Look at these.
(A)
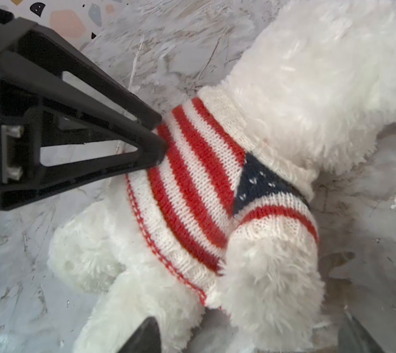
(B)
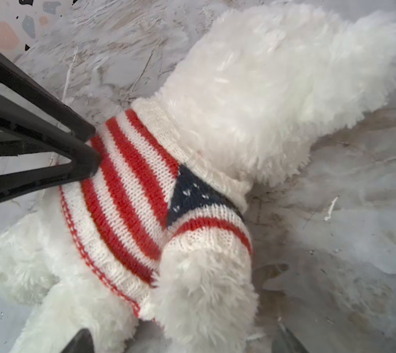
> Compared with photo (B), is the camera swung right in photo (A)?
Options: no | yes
no
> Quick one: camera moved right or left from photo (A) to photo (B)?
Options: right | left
right
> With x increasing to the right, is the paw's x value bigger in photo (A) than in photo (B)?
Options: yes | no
yes
